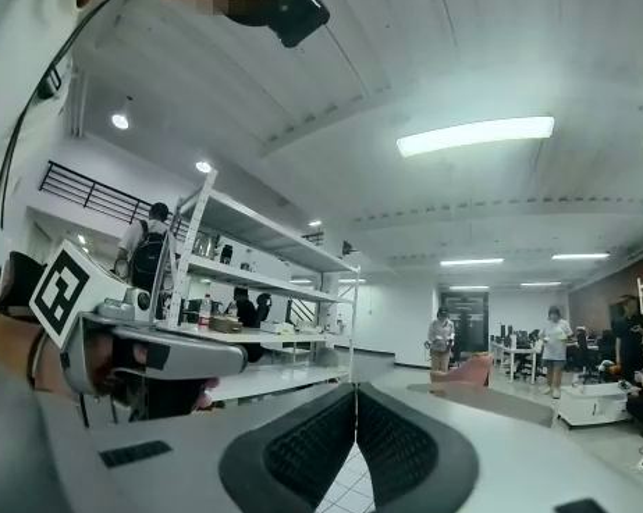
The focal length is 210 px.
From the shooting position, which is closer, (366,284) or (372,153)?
(372,153)

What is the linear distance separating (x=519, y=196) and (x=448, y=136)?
182.1cm

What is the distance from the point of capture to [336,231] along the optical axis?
134.14 inches

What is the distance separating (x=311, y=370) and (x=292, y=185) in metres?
2.302

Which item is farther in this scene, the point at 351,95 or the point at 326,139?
the point at 326,139

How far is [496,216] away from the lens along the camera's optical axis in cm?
228.1

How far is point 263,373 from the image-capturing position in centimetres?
179.6

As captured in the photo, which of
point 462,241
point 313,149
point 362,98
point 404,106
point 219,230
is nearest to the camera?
point 404,106

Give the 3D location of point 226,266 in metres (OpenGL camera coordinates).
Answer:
(-0.614, -0.054, -1.327)

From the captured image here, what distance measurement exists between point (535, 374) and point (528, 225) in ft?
11.240

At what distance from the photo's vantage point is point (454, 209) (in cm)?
247.1

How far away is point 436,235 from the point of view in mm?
3643

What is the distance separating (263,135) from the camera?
2.165m

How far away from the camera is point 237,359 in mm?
155

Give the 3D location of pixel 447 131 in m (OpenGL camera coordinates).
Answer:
(0.876, 0.951, -1.265)

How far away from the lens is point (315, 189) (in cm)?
303.5

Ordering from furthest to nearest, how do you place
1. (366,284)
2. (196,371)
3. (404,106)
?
1. (366,284)
2. (404,106)
3. (196,371)

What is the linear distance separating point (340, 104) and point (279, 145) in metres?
0.717

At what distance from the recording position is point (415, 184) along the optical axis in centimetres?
247.4

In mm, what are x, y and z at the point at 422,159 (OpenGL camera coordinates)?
(1065, 1102, -2052)

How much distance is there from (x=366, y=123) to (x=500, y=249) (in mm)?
3943

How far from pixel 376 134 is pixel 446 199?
1445 mm

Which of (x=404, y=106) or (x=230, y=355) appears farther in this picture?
(x=404, y=106)
